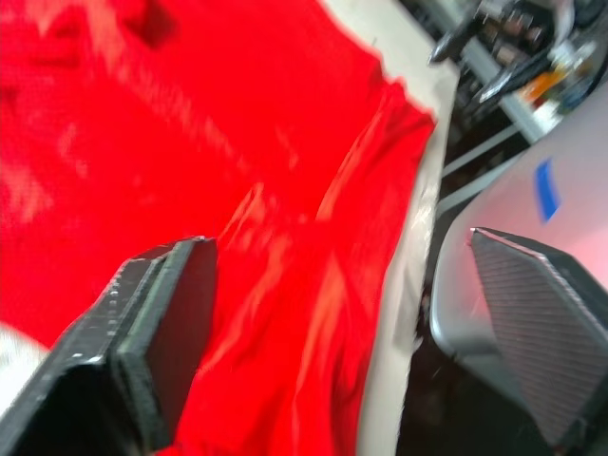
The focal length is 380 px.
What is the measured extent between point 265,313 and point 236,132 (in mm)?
109

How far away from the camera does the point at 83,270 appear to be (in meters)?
0.14

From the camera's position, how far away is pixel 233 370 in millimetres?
154

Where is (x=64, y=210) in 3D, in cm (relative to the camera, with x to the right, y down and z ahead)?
(-9.2, -0.6, 14.1)

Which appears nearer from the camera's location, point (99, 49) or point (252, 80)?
point (99, 49)

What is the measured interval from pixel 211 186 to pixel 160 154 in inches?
1.14

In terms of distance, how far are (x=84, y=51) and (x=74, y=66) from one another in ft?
0.04

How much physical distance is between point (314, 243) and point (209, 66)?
135mm

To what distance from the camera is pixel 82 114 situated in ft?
0.54

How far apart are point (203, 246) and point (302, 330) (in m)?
0.11

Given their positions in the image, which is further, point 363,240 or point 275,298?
point 363,240

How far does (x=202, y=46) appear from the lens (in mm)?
248

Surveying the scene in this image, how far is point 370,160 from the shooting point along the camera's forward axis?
0.31 m

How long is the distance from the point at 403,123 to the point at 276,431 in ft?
1.02

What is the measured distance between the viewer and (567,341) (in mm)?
63

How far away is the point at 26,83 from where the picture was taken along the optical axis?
0.15 metres

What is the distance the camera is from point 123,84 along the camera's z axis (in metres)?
0.18

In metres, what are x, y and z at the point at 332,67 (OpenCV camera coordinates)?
(0.026, -0.151, 0.354)

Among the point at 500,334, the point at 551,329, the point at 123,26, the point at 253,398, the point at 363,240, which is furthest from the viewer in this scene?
the point at 363,240

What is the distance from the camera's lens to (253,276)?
0.596ft

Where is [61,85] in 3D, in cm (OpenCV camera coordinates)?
(-10.9, -6.4, 16.6)

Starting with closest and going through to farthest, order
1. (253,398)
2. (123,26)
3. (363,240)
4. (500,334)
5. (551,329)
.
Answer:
(551,329)
(500,334)
(253,398)
(123,26)
(363,240)
